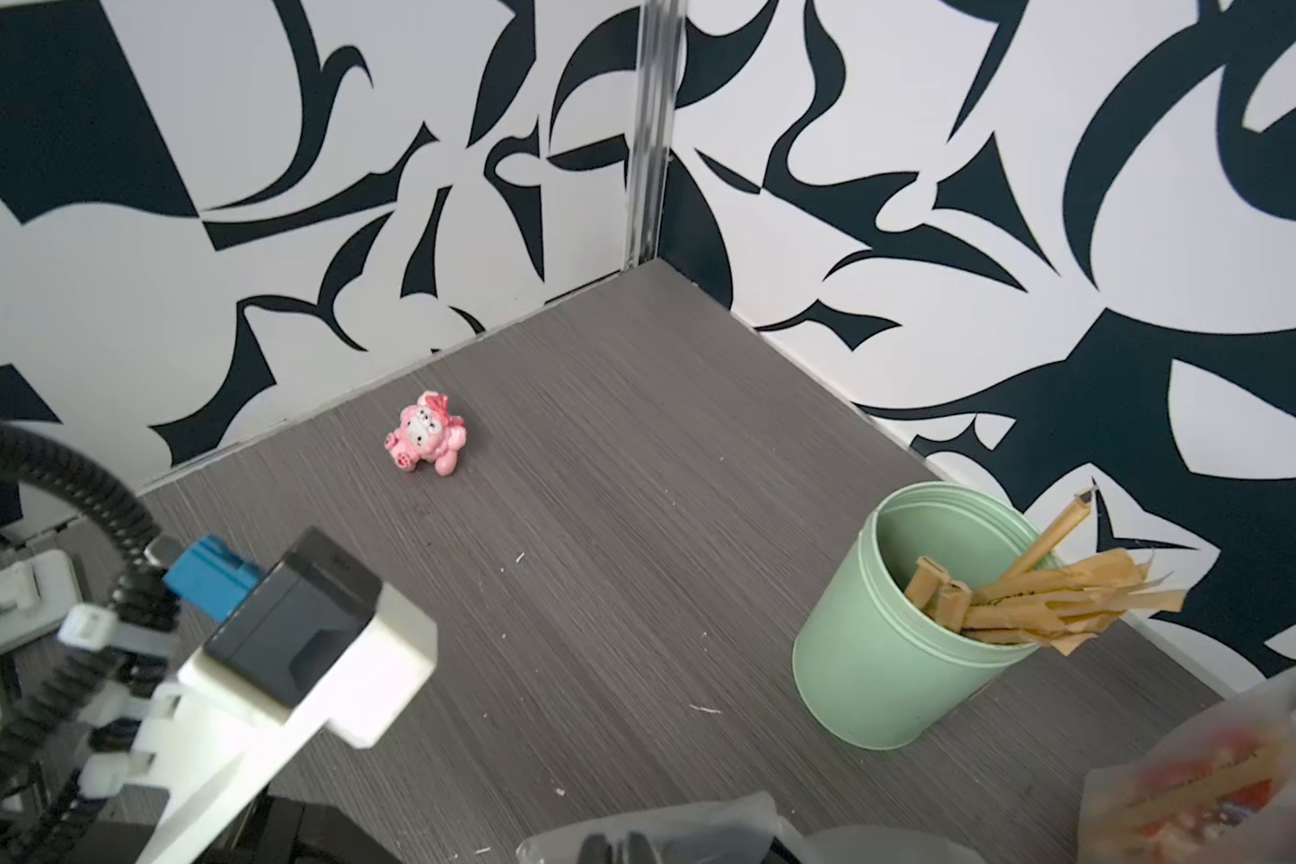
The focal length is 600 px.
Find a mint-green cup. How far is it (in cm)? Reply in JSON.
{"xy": [884, 672], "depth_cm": 35.8}
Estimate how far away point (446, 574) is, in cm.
48.8
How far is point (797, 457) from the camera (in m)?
0.581
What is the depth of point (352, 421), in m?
0.574
